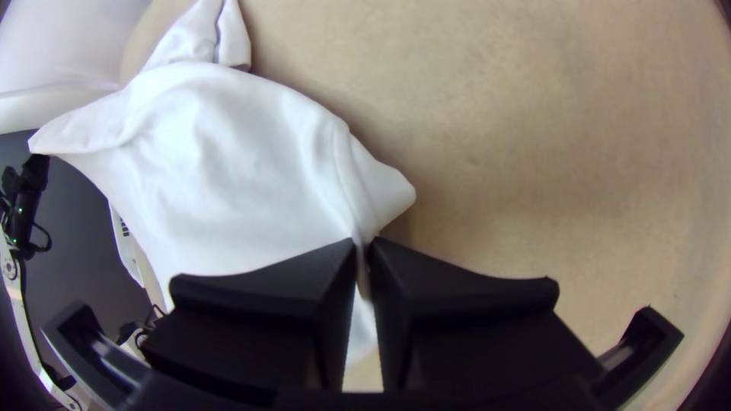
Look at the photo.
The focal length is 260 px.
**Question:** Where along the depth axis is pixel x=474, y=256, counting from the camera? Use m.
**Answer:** 0.119 m or so.

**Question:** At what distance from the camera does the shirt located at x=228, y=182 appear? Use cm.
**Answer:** It's about 15.2 cm away.

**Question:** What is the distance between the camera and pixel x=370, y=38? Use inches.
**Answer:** That's 5.1 in.

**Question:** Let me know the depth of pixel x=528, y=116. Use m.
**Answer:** The depth is 0.101 m.

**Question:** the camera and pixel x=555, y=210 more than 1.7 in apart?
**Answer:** yes

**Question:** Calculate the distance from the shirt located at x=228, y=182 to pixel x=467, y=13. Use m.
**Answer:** 0.169 m

